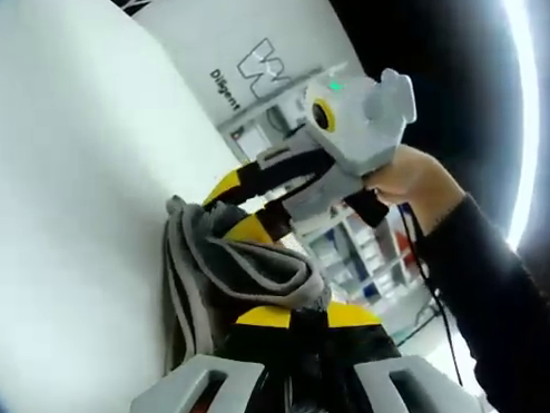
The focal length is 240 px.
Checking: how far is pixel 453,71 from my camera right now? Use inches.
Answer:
71.7 in.
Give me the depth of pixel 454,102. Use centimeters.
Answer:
208.2 cm.
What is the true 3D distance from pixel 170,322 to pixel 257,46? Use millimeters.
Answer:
3086 mm.
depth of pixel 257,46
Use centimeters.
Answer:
243.2 cm.
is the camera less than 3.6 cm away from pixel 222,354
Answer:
No.
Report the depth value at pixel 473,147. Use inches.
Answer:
86.2 in.
